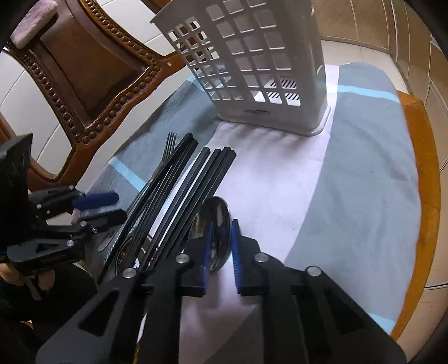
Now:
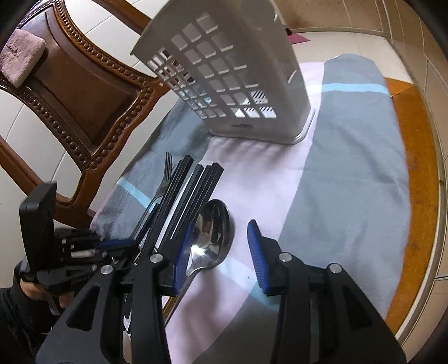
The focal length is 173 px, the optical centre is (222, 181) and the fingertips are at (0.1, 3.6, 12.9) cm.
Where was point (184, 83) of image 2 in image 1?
[205, 58]
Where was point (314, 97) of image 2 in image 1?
[330, 95]
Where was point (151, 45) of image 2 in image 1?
[179, 12]
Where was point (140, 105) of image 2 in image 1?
[144, 82]
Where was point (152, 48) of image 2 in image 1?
[179, 16]
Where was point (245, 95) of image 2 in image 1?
[273, 77]
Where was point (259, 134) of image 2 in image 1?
[275, 122]
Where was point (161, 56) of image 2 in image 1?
[187, 26]
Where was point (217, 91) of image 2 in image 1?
[242, 70]
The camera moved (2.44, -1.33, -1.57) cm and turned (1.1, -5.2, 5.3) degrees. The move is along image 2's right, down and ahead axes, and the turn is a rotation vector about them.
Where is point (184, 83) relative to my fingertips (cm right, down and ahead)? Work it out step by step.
In image 1: (205, 58)
Lens distortion: large, but it has little effect on this depth
Without the rotation = (205, 58) rotated by (-1.1, 5.2, -5.3) degrees = (210, 65)
Disparity in x = 210 − 184 = 26 px
Pixels from centre = 210 − 222 = -12 px
Depth = (focal length × move right − pixels from centre × move ahead) ÷ disparity = (173 × 2.44 − (-12) × (-1.57)) ÷ 26 = (422.12 − 18.84) ÷ 26 = 403.28 ÷ 26 = 15.5 cm
Right of the camera ≈ -3.9 cm
Down from the camera ≈ -10.1 cm
From the fingertips = (right, down, depth) − fingertips = (-3.9, -10.1, 15.5) − (0.1, 3.6, 12.9) = (-4.0, -13.7, 2.6) cm
If I closed now, would that point be between the fingertips? no
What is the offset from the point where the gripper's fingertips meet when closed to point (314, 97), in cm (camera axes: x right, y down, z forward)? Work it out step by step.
In image 1: (330, 95)
Lens distortion: too large to triangulate
Depth by eye ≈ 15.8 cm
Right of the camera ≈ 10.5 cm
Down from the camera ≈ -9.6 cm
From the fingertips = (right, down, depth) − fingertips = (10.5, -9.6, 15.8) − (0.1, 3.6, 12.9) = (10.4, -13.2, 2.9) cm
If I closed now, would that point be between the fingertips? no
